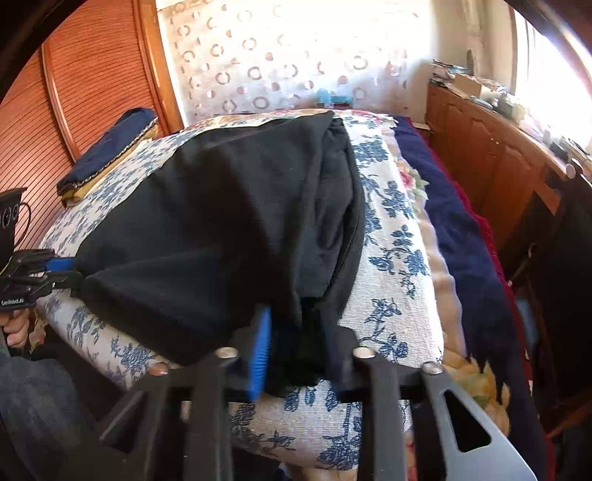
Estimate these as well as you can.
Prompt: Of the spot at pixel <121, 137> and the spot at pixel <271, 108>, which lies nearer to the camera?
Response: spot at pixel <121, 137>

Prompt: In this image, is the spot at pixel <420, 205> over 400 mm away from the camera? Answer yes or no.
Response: Yes

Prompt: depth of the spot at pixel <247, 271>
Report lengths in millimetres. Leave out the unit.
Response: 136

